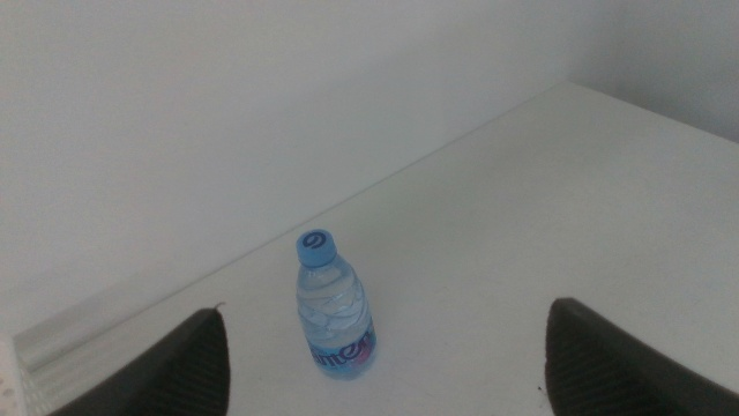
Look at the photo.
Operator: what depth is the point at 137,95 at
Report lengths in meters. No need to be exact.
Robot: 0.51
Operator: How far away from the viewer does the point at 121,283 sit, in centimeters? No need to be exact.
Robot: 61
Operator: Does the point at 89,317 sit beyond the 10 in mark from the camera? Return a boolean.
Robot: True
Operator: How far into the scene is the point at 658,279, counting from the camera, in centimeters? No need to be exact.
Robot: 55
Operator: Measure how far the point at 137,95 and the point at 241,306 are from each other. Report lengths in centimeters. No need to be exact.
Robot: 26
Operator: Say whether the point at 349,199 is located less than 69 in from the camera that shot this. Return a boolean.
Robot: True
